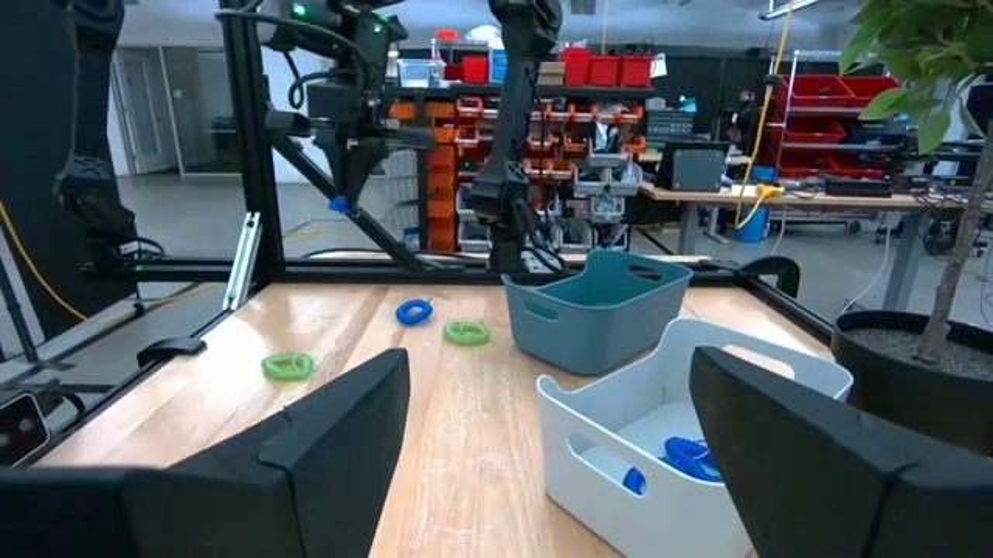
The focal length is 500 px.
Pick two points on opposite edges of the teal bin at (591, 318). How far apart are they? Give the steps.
Physical size ≈ 19.3 cm
Opposite edges: (512, 335), (684, 288)
Size in pixels = √((684 - 512)² + (335 - 288)²) = 178 px
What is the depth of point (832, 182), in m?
2.304
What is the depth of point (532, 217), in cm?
73.5
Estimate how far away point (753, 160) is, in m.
3.453
